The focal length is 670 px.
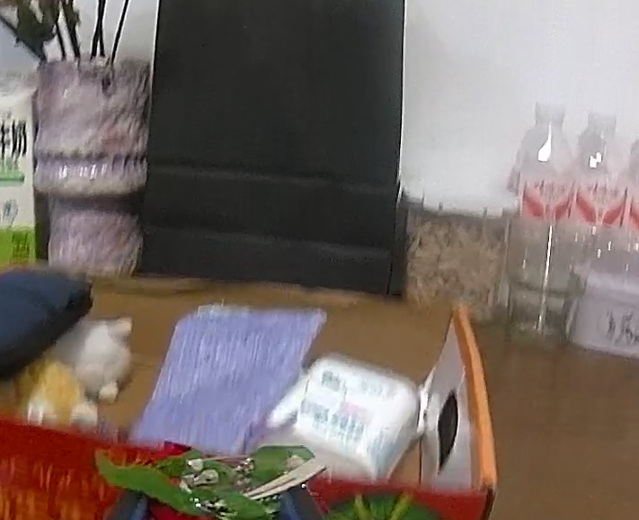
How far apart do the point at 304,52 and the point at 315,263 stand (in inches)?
8.30

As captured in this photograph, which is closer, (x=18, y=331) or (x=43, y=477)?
(x=43, y=477)

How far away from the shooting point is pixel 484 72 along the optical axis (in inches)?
28.49

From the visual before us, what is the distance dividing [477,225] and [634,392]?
0.728 ft

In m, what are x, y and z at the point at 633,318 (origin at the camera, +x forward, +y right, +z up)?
(0.620, 0.317, -0.049)

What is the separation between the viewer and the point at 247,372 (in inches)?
14.56

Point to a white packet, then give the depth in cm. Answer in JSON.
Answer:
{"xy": [350, 410], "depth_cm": 32.6}

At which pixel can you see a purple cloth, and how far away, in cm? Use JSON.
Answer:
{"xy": [234, 370], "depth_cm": 37.7}

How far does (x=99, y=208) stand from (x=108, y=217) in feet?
0.050

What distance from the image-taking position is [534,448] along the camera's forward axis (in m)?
0.421

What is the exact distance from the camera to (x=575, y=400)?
0.505 metres

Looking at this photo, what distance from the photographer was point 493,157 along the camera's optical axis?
744 mm

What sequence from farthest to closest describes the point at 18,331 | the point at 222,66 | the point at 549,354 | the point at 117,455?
the point at 222,66
the point at 549,354
the point at 18,331
the point at 117,455

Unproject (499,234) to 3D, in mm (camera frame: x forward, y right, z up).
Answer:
(652, 180, 28)

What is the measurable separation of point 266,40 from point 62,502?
50.9 centimetres

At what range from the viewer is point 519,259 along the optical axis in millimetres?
653

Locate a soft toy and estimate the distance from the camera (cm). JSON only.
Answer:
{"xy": [90, 361], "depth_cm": 41.5}

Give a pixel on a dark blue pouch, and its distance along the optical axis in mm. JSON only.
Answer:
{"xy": [0, 325], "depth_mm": 326}

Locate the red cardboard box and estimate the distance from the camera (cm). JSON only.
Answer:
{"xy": [54, 460], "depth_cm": 25.1}

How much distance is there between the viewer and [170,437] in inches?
13.43

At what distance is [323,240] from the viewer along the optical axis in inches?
26.37

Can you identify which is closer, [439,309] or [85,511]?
[85,511]
